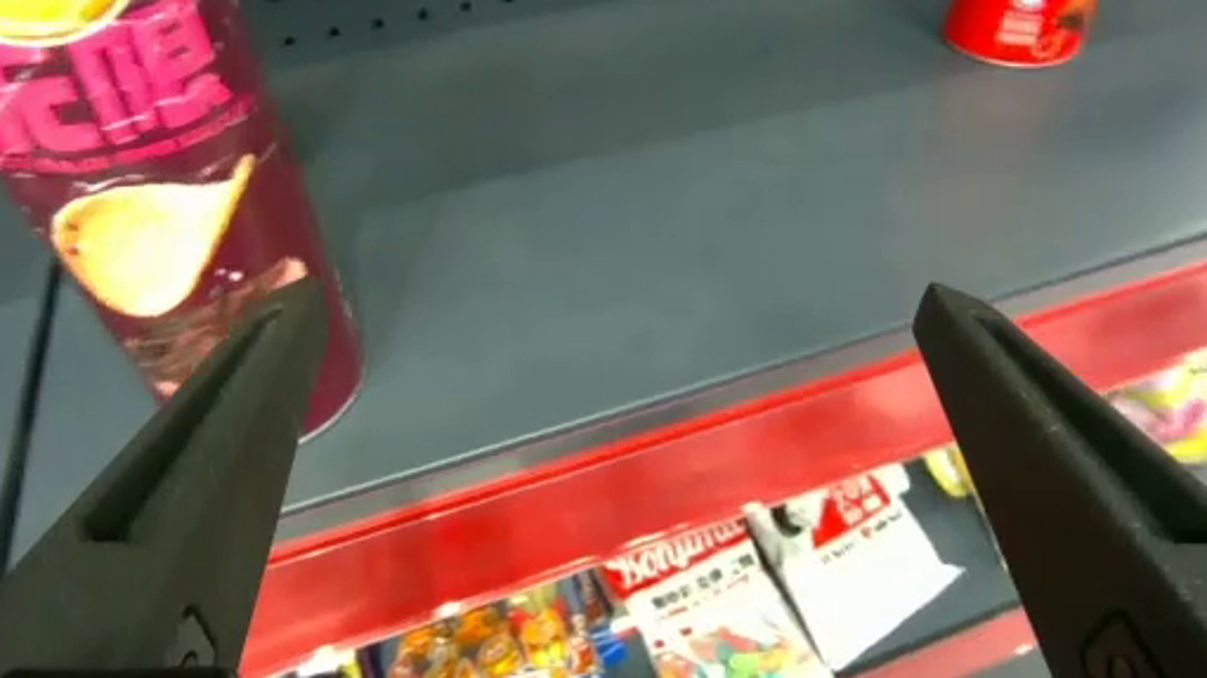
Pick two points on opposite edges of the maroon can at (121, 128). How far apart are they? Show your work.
Actual size: about 6.4 cm
Edge pixels: (19, 202), (249, 36)
Size in pixels = sqrt((249 - 19)^2 + (202 - 36)^2) = 284 px
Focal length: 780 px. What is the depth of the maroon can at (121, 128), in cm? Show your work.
Depth = focal length * actual size / size in pixels = 780 * 6.4 / 284 = 17.6 cm
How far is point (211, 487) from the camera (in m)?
0.086
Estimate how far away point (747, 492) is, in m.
0.258
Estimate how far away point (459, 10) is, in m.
0.445
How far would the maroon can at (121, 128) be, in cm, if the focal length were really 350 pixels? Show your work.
Depth = focal length * actual size / size in pixels = 350 * 6.4 / 284 = 7.9 cm
